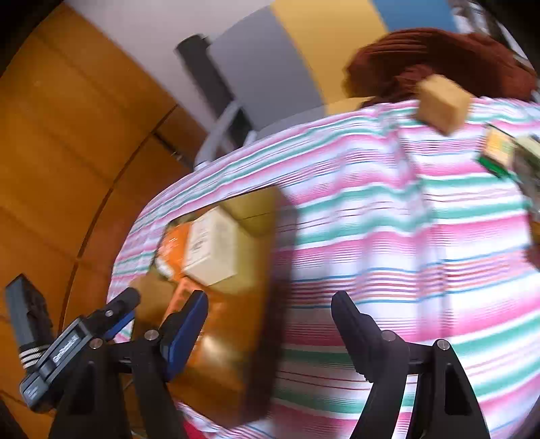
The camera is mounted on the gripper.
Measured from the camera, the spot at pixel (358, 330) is 7.8 centimetres away.
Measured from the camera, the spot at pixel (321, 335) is 18.2 centimetres away.
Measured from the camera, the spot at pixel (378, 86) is 51.2 centimetres away.
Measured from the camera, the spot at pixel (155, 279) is 31.6 centimetres away.
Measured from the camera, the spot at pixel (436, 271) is 14.7 centimetres away.
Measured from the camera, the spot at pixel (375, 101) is 51.9 centimetres away.
